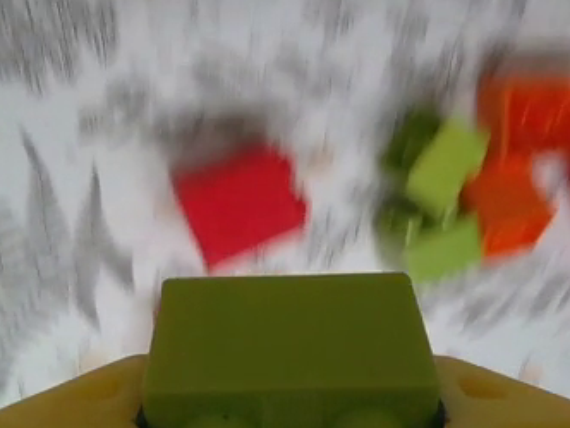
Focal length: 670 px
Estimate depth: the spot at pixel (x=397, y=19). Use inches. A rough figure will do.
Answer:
approximately 10 in
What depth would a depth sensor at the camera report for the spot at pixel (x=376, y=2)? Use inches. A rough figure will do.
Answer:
approximately 10 in
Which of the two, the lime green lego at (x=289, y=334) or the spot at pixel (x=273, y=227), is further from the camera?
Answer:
the spot at pixel (x=273, y=227)
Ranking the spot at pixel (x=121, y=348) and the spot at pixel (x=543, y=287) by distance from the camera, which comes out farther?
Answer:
the spot at pixel (x=543, y=287)
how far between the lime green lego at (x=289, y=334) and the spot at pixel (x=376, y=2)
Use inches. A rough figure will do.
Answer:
approximately 8 in
